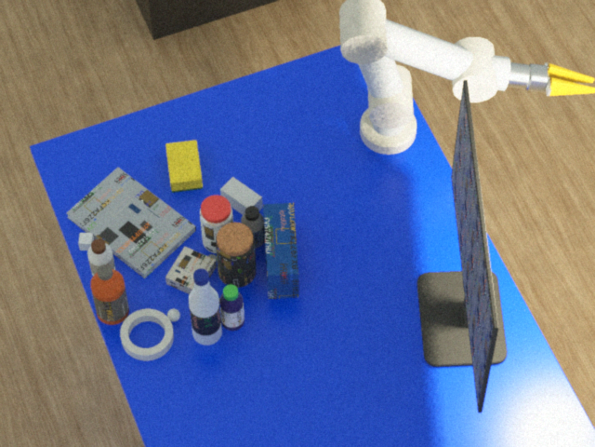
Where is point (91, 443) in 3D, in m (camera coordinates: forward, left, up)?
(4.140, 0.509, -0.544)

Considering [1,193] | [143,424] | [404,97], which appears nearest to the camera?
[143,424]

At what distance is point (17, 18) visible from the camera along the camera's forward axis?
4.861 meters

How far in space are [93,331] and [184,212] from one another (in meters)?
0.824

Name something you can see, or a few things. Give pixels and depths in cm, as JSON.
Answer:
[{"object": "jar", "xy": [235, 254], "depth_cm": 338.2}, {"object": "monitor", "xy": [469, 291], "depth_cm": 326.2}]

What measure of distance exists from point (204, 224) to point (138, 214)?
0.630ft

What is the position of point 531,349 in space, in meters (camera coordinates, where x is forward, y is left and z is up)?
(3.412, -0.477, -0.257)

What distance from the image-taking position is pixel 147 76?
474.4 cm

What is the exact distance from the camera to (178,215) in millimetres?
3570

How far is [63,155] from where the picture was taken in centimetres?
367.6

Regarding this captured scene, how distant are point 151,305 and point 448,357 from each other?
62.3 cm

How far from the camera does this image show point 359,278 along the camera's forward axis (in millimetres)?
3504

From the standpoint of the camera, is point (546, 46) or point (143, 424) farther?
point (546, 46)

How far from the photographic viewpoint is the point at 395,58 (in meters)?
3.429

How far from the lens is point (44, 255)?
4.431m

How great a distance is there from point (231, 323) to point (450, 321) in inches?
17.65

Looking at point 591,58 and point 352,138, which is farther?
point 591,58

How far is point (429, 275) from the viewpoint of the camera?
3.496 m
